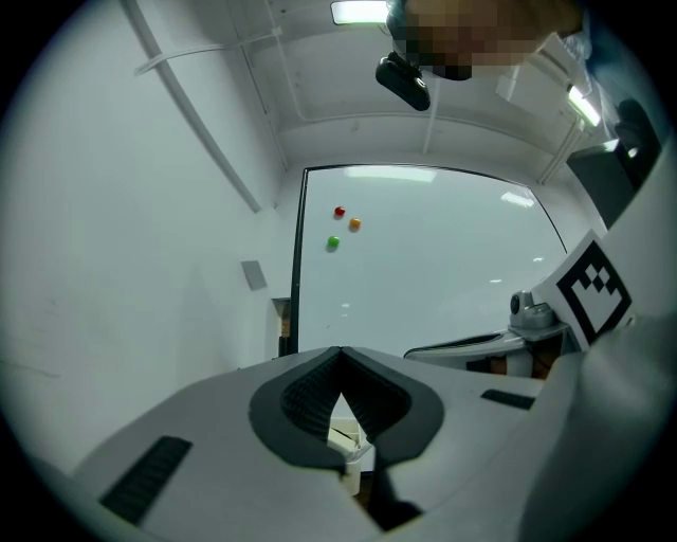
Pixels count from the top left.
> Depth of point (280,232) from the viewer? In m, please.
1.276
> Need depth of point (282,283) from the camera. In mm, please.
1105
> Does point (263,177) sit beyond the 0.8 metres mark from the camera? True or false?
True.
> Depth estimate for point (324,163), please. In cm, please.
158.2
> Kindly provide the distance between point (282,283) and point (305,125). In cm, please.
158.1
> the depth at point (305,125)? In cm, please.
127.2
